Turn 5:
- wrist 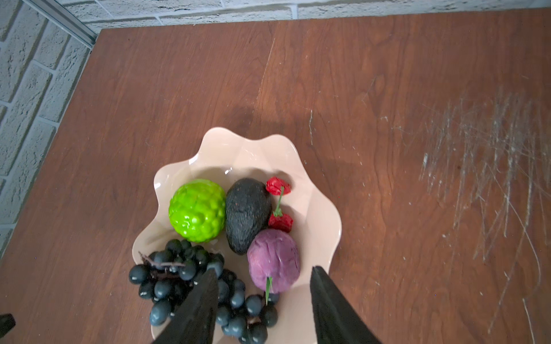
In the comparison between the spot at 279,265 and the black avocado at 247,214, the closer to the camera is the spot at 279,265.
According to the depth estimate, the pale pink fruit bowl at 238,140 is 25.2 cm from the camera.
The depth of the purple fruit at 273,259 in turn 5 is 19.2 cm.
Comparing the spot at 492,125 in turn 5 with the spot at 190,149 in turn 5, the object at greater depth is the spot at 190,149 in turn 5.
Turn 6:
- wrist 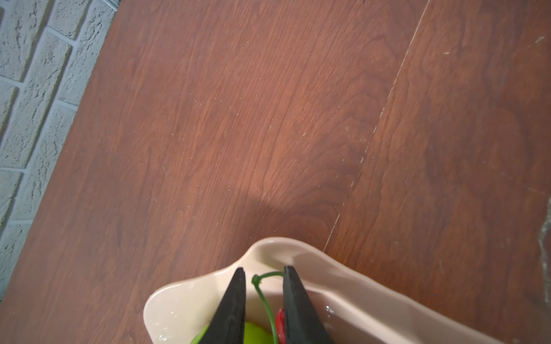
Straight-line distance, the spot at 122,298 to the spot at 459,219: 34.2 cm.
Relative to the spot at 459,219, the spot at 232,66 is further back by 10.7 cm.
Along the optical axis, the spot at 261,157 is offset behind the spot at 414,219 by 5.9 cm.
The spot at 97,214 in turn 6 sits 29.6 cm from the camera.
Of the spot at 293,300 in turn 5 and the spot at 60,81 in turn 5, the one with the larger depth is the spot at 60,81 in turn 5.
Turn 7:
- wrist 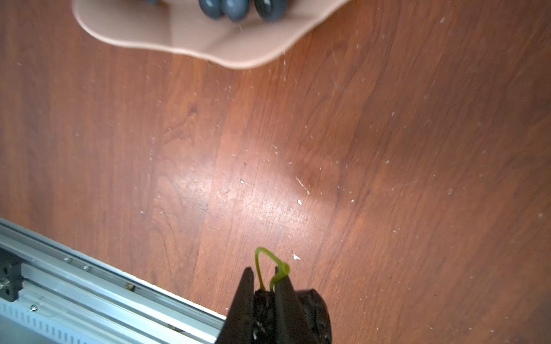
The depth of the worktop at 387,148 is 16.0 cm.
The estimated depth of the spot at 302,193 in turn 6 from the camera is 16.5 cm.
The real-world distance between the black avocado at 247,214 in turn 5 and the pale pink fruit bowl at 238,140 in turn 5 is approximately 9.0 cm.
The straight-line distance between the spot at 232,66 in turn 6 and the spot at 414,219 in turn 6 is 22.2 cm.
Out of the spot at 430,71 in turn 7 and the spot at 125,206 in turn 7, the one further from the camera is the spot at 125,206 in turn 7.
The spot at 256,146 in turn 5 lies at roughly 24.9 cm from the camera.
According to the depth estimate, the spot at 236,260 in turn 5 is 25.8 cm from the camera.
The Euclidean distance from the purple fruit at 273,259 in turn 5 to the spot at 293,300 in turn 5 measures 5.8 cm.
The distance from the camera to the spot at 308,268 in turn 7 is 19.7 cm.
